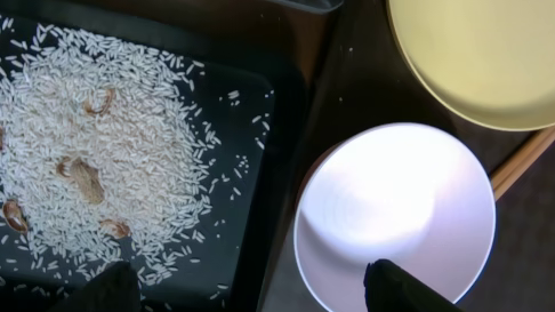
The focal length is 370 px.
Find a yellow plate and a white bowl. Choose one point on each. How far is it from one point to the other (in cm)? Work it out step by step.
Yellow plate: pixel (501, 5), depth ~ 24.3 cm
White bowl: pixel (397, 204), depth ~ 25.1 cm
Offset across the image ~ 14.8 cm
Depth offset = 25.1 - 24.3 = 0.8 cm
Distance = sqrt(offset across the image**2 + depth offset**2) = sqrt(14.8**2 + 0.8**2) = 14.8 cm
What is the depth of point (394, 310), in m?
0.08
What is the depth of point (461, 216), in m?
0.23
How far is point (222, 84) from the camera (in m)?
0.23
